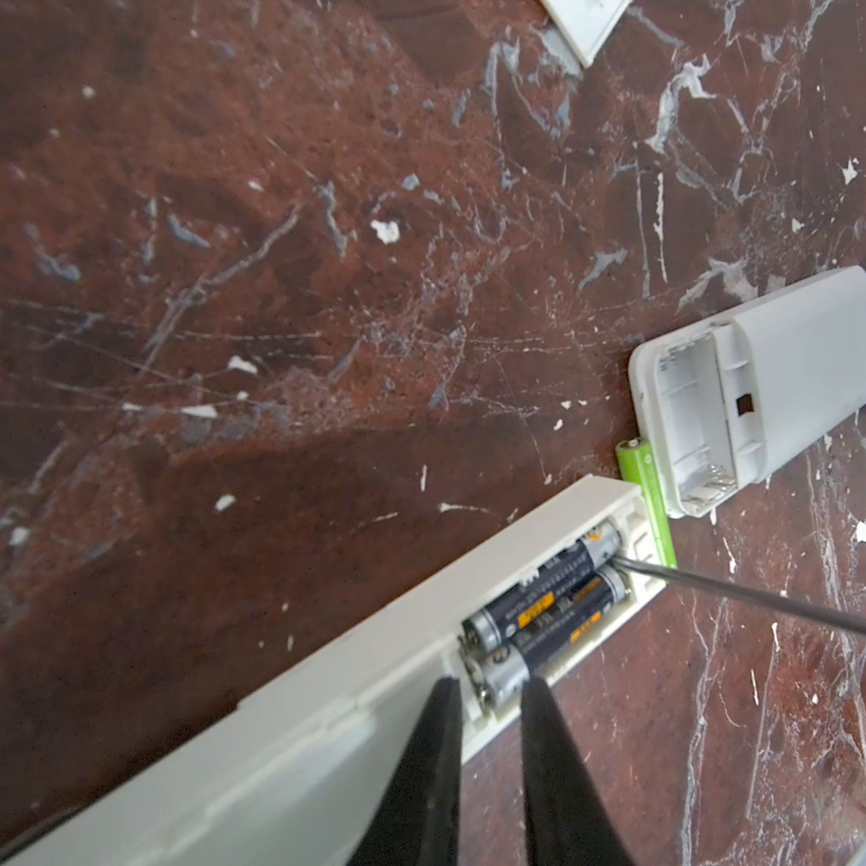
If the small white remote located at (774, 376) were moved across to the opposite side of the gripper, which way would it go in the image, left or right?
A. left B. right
A

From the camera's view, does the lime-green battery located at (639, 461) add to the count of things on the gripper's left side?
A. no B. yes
A

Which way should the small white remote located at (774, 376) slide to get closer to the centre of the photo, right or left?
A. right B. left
B

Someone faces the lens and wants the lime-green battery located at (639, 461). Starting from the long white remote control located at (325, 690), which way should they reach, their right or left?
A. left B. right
A

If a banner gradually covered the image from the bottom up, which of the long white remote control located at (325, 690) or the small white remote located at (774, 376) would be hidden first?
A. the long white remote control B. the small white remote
A

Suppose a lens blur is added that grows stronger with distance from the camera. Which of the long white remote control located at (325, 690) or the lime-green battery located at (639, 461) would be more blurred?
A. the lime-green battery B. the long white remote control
A

